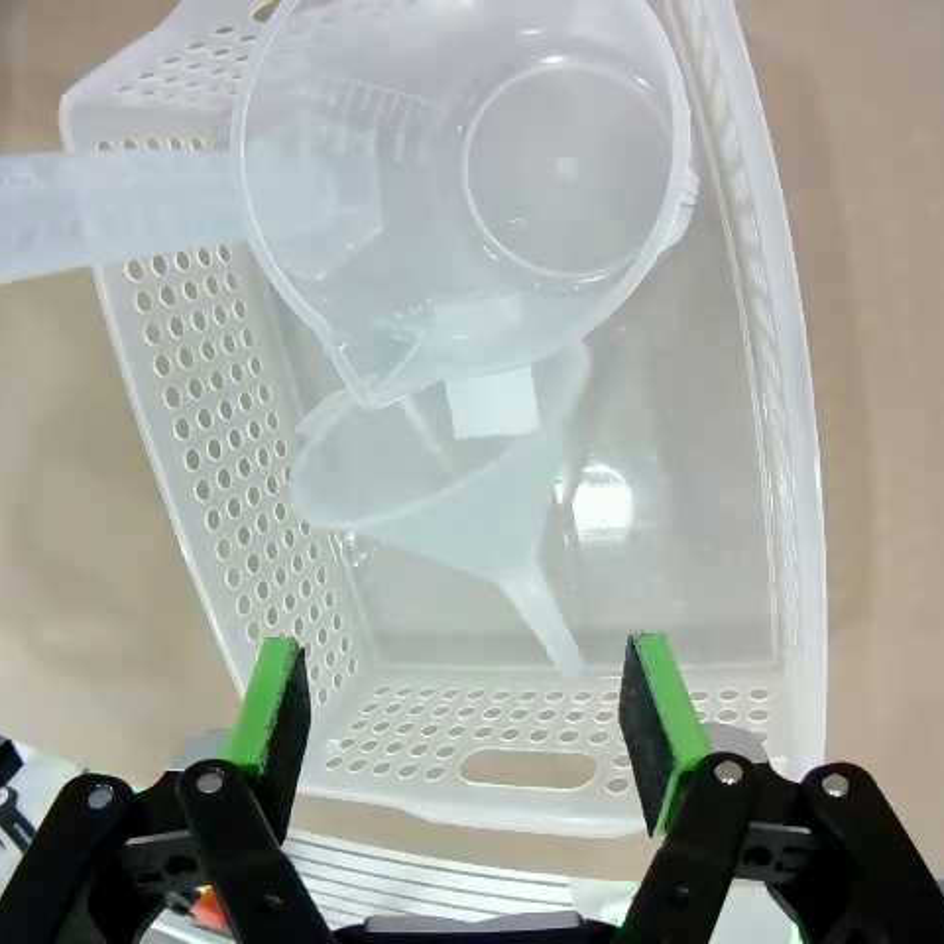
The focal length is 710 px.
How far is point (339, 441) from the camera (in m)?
0.300
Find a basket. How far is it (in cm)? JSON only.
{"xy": [447, 722], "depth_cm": 29.1}
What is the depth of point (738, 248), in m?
0.216
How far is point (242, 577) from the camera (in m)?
0.268
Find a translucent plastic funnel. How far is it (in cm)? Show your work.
Position in the image: (390, 472)
Edge pixels: (293, 502), (549, 508)
Size in pixels = √((549 - 293)² + (508 - 502)²) = 256 px
True size ≈ 10.9 cm
Depth = focal length × true size / size in pixels = 710 × 10.9 / 256 = 30.2 cm
